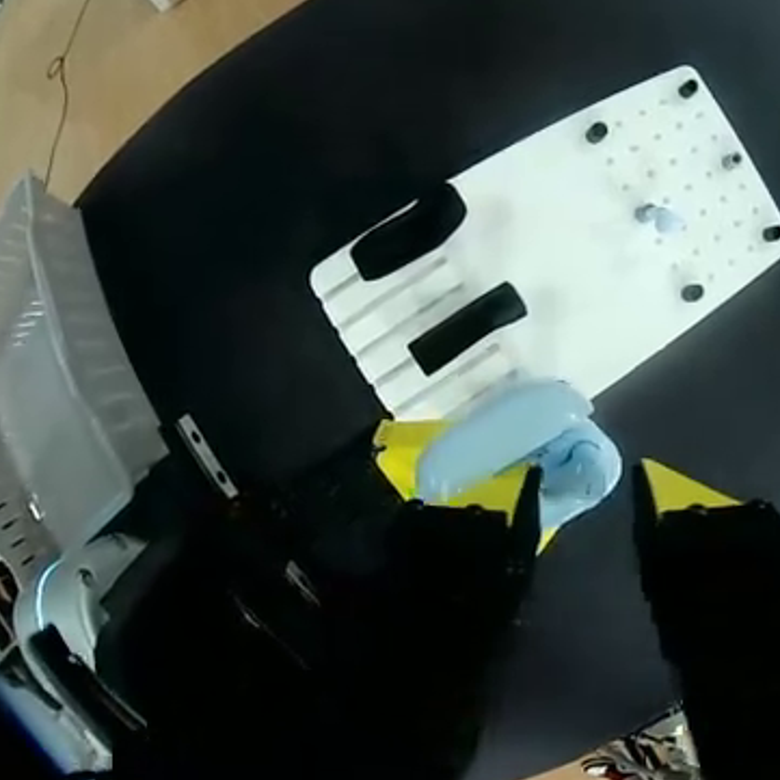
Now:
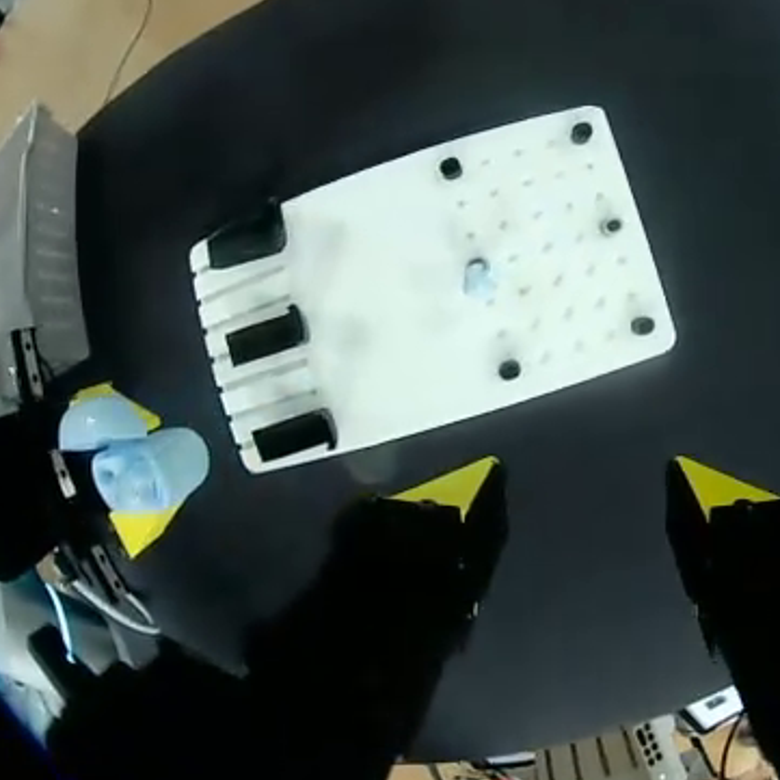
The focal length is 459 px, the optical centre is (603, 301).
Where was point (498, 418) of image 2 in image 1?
[690, 337]
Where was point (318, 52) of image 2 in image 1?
[402, 46]
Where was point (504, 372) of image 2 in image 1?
[688, 296]
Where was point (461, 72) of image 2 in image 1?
[564, 48]
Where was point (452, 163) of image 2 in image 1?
[599, 126]
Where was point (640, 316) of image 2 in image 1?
[768, 226]
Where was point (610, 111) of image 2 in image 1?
[697, 67]
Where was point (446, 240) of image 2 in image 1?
[609, 195]
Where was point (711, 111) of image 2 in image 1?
[761, 59]
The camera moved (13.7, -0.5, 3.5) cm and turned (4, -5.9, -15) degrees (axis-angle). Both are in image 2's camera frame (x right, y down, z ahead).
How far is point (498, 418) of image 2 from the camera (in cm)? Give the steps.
Same point in image 1: (690, 337)
Lens distortion: small
Corrected for the turn = (690, 337) rotated by (-4, 5.9, 15) degrees = (724, 399)
Shift in x = 724 − 498 = 226 px
Pixels from centre = 724 − 603 = 121 px
Depth = (focal length × move right − pixels from centre × move ahead) / shift = (459 × 13.7 − 121 × 3.5) / 226 = (6288.3 − 423.5) / 226 = 5864.8 / 226 = 26.0 cm
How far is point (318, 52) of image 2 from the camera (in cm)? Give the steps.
Same point in image 1: (402, 46)
Lens distortion: too large to triangulate
Estimated depth ≈ 23.8 cm
